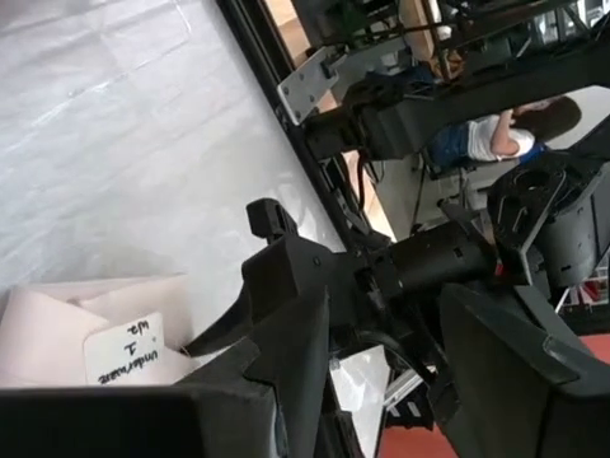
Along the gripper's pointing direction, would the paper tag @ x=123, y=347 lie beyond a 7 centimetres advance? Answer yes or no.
yes
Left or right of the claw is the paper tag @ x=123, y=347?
left
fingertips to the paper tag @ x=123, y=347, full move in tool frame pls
15.8 centimetres to the left, 10.8 centimetres down and 13.1 centimetres forward
